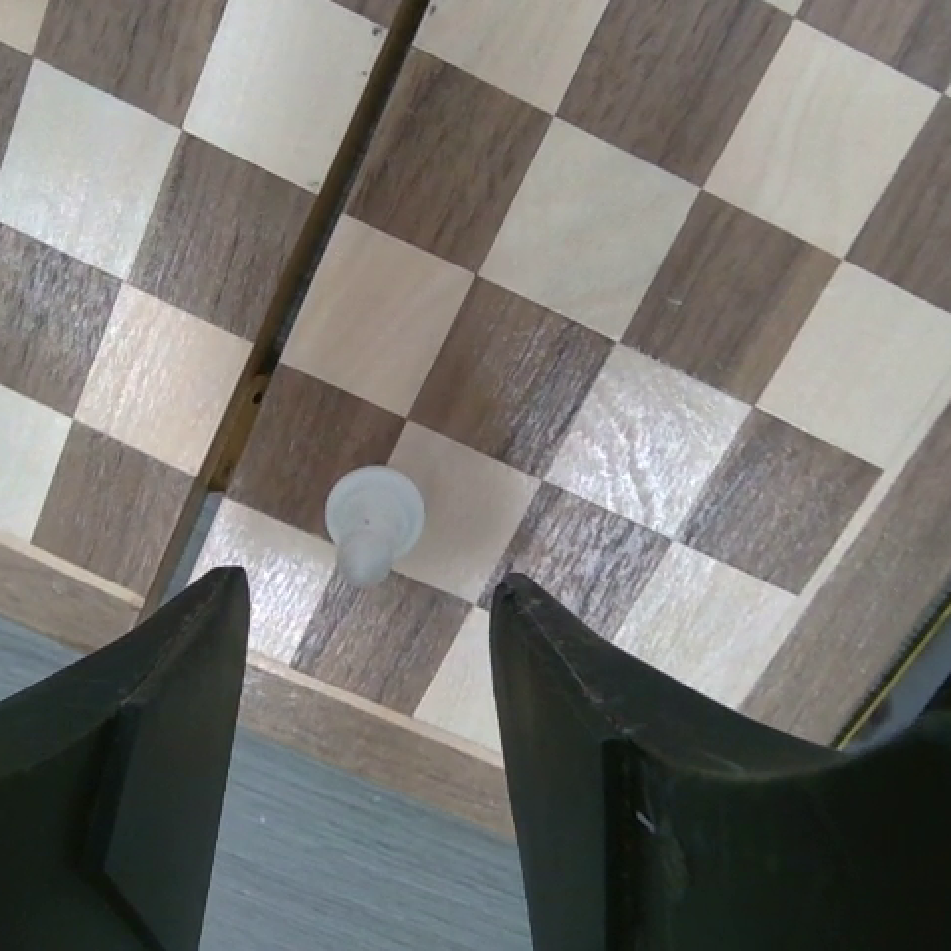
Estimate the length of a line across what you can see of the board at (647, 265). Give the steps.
True span ≈ 12.1 cm
Opposite edges: (391, 91), (916, 447)
Span in the image = sqrt((916 - 391)^2 + (447 - 91)^2) = 634 px
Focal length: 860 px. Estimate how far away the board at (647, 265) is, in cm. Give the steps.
Depth = focal length * true span / span in the image = 860 * 12.1 / 634 = 16.4 cm
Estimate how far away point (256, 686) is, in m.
0.191
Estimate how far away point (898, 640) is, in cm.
17.9
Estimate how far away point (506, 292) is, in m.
0.161
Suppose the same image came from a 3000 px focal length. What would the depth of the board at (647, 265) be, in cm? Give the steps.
Depth = focal length * true span / span in the image = 3000 * 12.1 / 634 = 57.3 cm
